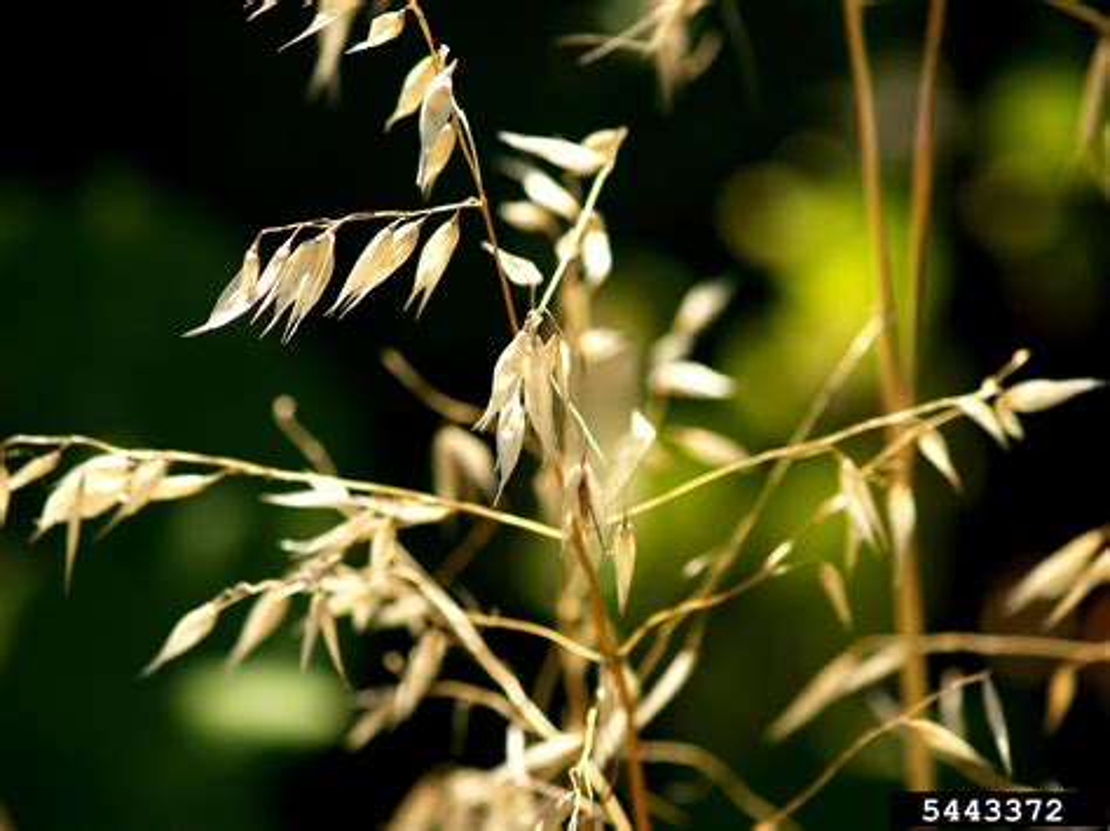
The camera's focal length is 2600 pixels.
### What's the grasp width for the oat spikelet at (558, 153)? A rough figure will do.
about 5 millimetres

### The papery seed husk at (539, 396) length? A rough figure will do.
about 19 millimetres

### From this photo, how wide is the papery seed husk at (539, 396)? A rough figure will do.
about 4 millimetres

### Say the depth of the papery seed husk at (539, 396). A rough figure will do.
about 399 millimetres

